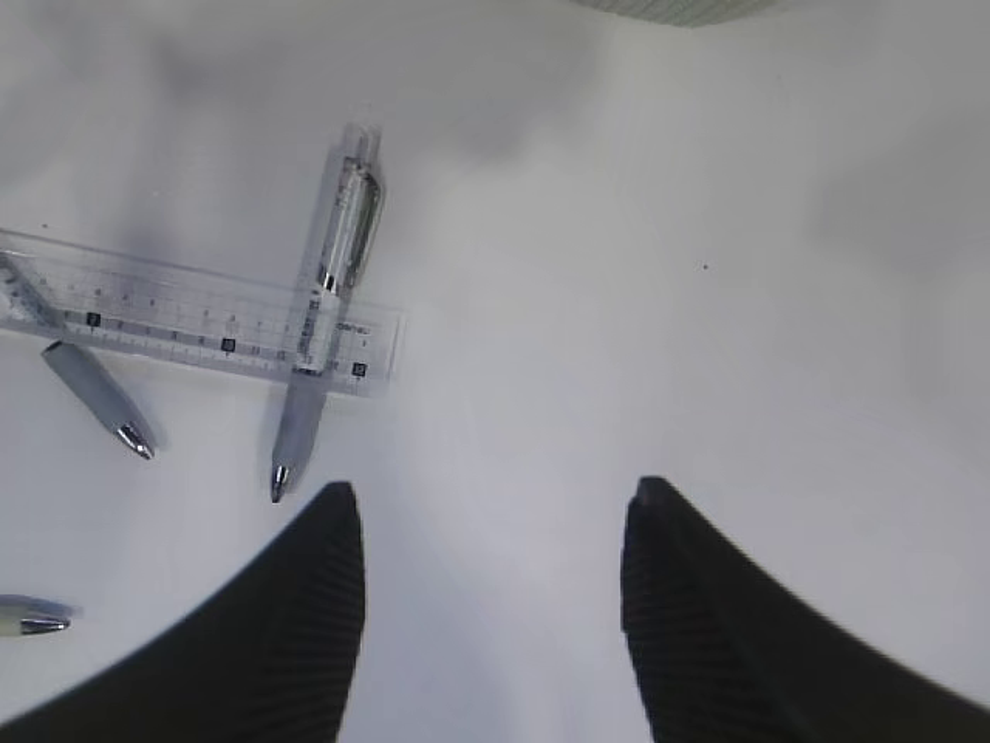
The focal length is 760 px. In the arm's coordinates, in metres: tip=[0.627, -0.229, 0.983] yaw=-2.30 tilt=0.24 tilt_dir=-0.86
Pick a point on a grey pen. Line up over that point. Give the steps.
Grey pen: pixel (351, 225)
Where the gripper would land: (467, 315)
Error right in the picture ~ -0.045 m
Error up in the picture ~ 0.037 m
Picture right, in the arm's axes = (cos(yaw), sin(yaw)) = (cos(-2.30), sin(-2.30)) = (-0.666, -0.746)
Picture up, in the arm's axes = (-sin(yaw), cos(yaw)) = (0.746, -0.666)
Move = error right * picture right + error up * picture up = -0.045 * (-0.666, -0.746) + 0.037 * (0.746, -0.666) = (0.058, 0.009) m
Goal = tip + move = (0.627, -0.229) + (0.058, 0.009) = (0.685, -0.220) m
Distance to move = sqrt(0.058**2 + 0.009**2) = 0.059 m
Lined up before moving (within 0.02 m)? 0.059 >= 0.02, so no
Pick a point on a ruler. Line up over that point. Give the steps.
Ruler: pixel (160, 310)
Where the gripper would land: (467, 315)
Error right in the picture ~ -0.116 m
Error up in the picture ~ 0.005 m
Picture right, in the arm's axes = (cos(yaw), sin(yaw)) = (cos(-2.30), sin(-2.30)) = (-0.666, -0.746)
Picture up, in the arm's axes = (-sin(yaw), cos(yaw)) = (0.746, -0.666)
Move = error right * picture right + error up * picture up = -0.116 * (-0.666, -0.746) + 0.005 * (0.746, -0.666) = (0.081, 0.083) m
Goal = tip + move = (0.627, -0.229) + (0.081, 0.083) = (0.708, -0.146) m
Distance to move = sqrt(0.081**2 + 0.083**2) = 0.116 m
Lined up before moving (within 0.02 m)? 0.116 >= 0.02, so no
